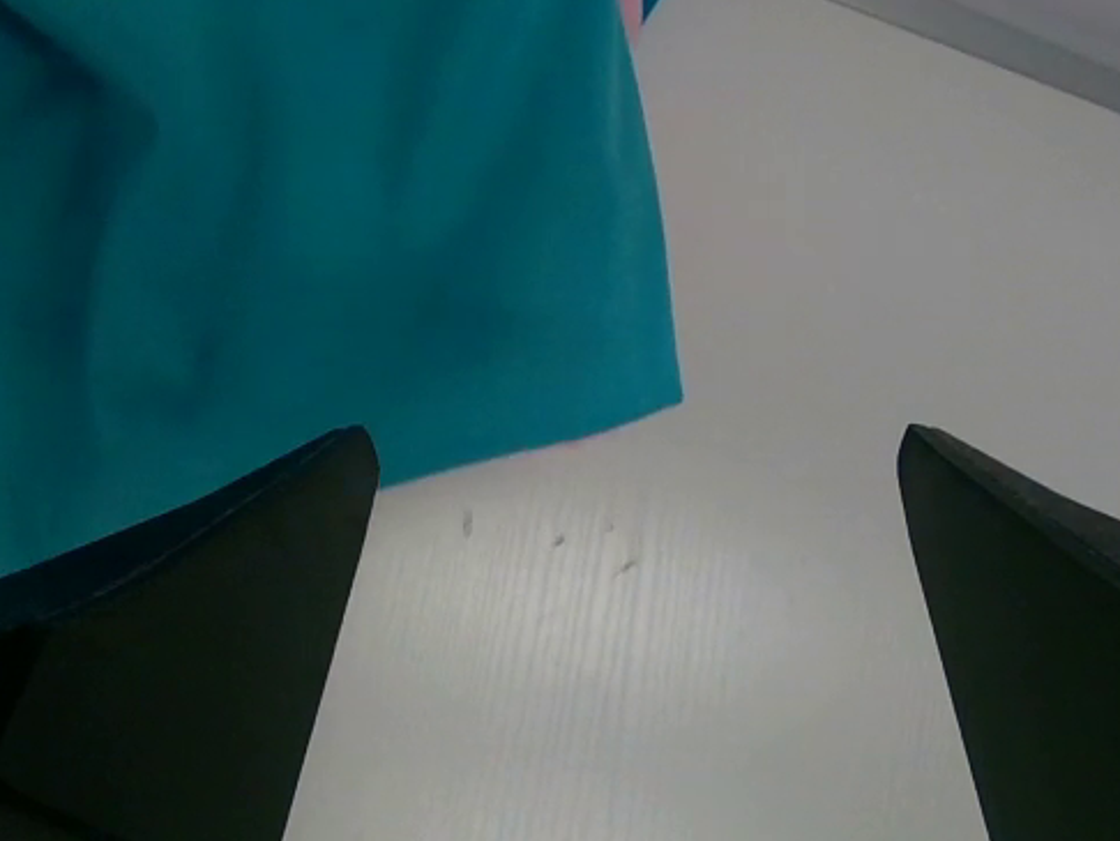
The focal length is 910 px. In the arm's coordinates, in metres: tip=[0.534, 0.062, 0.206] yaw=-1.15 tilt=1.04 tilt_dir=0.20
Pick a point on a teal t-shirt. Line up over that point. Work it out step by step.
Teal t-shirt: pixel (270, 123)
Going straight down, the gripper lands at: (513, 448)
Offset right in the picture ≈ -0.061 m
Offset up in the picture ≈ 0.076 m
Picture right, in the arm's axes = (cos(yaw), sin(yaw)) = (cos(-1.15), sin(-1.15)) = (0.408, -0.913)
Picture up, in the arm's axes = (-sin(yaw), cos(yaw)) = (0.913, 0.408)
Move = offset right × picture right + offset up × picture up = -0.061 × (0.408, -0.913) + 0.076 × (0.913, 0.408) = (0.045, 0.087) m
New position = tip + move = (0.534, 0.062) + (0.045, 0.087) = (0.579, 0.149) m
Length of the move = √(0.045² + 0.087²) = 0.098 m
Lined up to begin with (within 0.02 m)? 0.098 ≥ 0.02, so no
